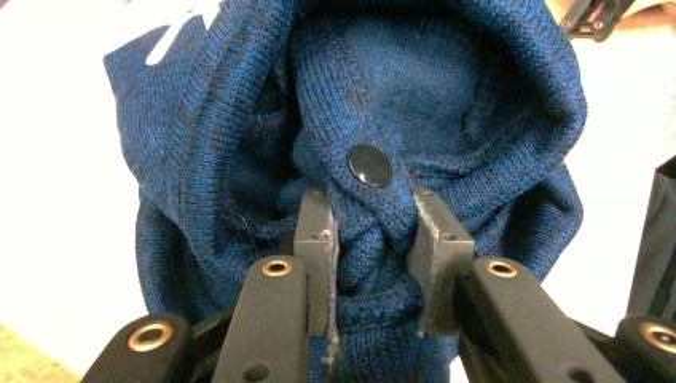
Prompt: Work out how far the knit seen at (375,240) is from the camera's viewpoint. I need it in mm. Answer in a sentence.
Response: The camera is 92mm from the knit seen at (375,240).

Prompt: Is pixel (424,174) out past 190mm from the camera? Yes or no?
Response: No.

Prompt: As seen in the photo, which lies farther from the camera: pixel (21,192) or pixel (311,78)? Answer in a sentence.
Response: Pixel (21,192), it's more distant.

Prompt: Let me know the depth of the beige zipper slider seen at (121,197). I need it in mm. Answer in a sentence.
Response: I don't see the beige zipper slider anywhere in the frame.

Prompt: does the camera sit more than 54mm from the small black snap button seen at (370,165)
Yes or no?
Response: Yes.

